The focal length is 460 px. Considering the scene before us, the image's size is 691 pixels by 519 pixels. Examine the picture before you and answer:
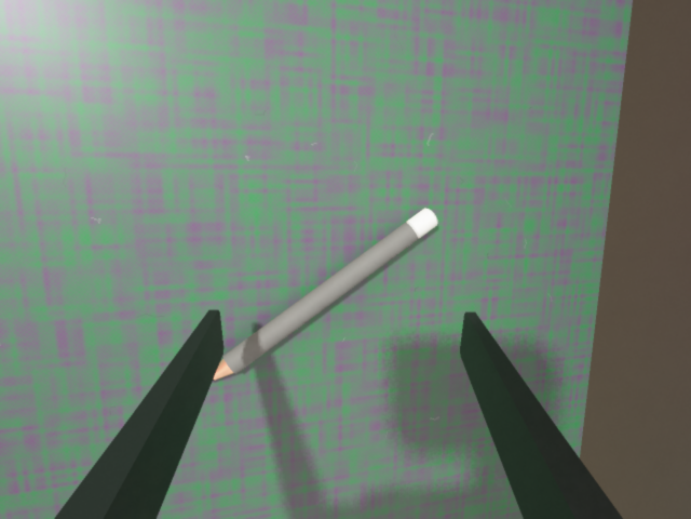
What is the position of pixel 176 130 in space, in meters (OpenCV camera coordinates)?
(-0.064, -0.049, 0.172)

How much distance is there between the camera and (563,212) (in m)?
0.226

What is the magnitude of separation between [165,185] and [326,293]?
76mm

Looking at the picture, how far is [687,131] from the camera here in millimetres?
553

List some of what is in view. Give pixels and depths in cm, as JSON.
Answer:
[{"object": "pen", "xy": [325, 293], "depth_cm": 19.1}]

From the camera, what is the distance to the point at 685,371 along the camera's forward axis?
569 millimetres

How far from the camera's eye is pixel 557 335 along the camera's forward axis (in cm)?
24.0

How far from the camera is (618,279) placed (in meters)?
0.658

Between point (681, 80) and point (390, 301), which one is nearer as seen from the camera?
point (390, 301)

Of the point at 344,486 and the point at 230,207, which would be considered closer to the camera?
the point at 230,207

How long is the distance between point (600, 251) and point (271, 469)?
196 mm

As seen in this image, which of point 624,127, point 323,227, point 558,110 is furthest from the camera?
point 624,127

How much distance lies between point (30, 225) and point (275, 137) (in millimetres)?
95

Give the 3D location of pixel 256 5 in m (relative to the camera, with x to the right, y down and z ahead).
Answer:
(-0.034, -0.095, 0.172)

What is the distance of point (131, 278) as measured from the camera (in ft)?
0.583

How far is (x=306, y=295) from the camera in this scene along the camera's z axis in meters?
0.193

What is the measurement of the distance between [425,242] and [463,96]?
0.066 meters

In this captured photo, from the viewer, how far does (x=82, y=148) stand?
6.50 inches
